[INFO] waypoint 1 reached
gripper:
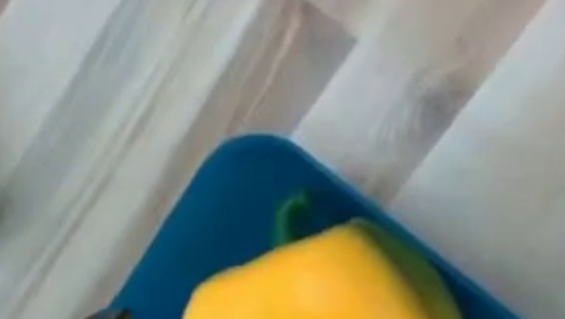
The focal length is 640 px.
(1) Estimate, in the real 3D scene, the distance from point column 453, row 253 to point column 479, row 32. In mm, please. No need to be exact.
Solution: approx. 75 mm
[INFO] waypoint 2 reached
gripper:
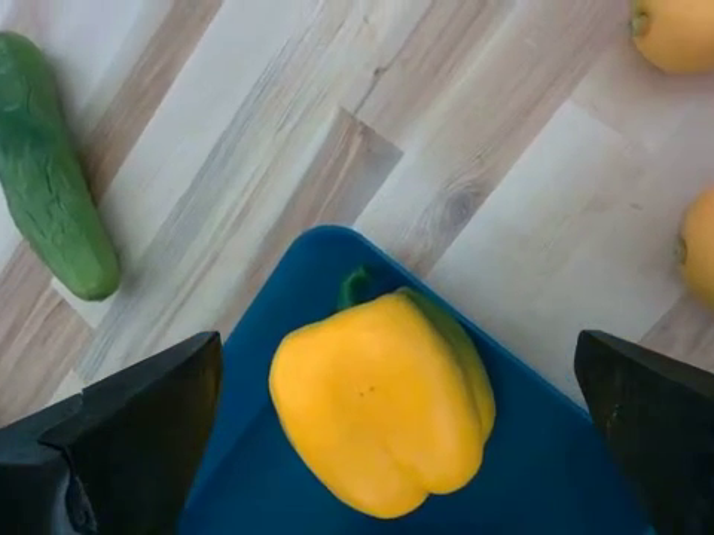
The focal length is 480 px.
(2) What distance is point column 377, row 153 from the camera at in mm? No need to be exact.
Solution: approx. 235 mm
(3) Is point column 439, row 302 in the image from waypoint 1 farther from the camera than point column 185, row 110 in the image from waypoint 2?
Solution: no
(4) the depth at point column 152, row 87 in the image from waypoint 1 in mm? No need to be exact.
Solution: approx. 255 mm
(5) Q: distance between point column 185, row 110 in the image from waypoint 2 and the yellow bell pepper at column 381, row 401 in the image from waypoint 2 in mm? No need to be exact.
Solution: approx. 197 mm
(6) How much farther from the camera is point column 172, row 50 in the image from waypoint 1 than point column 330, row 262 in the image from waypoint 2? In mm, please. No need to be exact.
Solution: 68 mm
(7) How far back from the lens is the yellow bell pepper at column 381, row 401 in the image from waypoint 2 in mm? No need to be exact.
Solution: approx. 160 mm
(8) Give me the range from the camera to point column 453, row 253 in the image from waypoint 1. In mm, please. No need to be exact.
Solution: approx. 216 mm
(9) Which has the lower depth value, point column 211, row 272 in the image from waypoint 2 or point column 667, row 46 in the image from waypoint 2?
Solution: point column 667, row 46 in the image from waypoint 2
